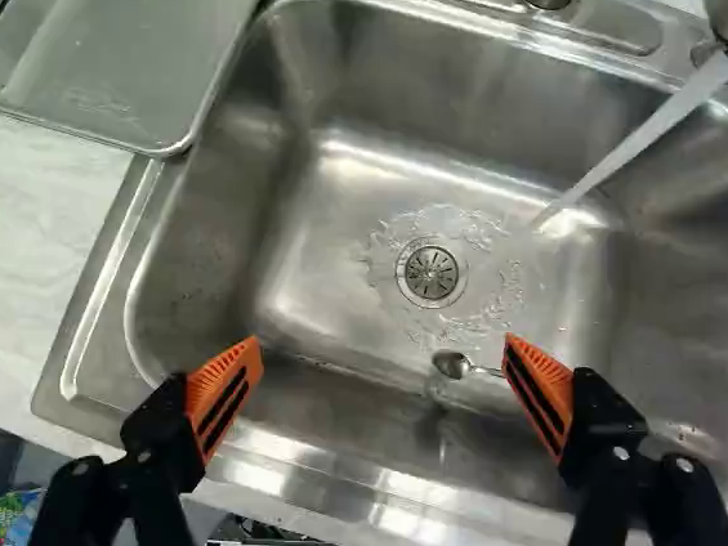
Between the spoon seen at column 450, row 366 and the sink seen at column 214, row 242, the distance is 35.8 cm.
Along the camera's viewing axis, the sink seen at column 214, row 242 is 34.1 cm out.
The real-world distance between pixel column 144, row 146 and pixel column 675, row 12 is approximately 53.3 cm.
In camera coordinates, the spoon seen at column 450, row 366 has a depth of 45.5 cm.
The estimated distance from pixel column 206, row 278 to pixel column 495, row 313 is 39.8 cm.
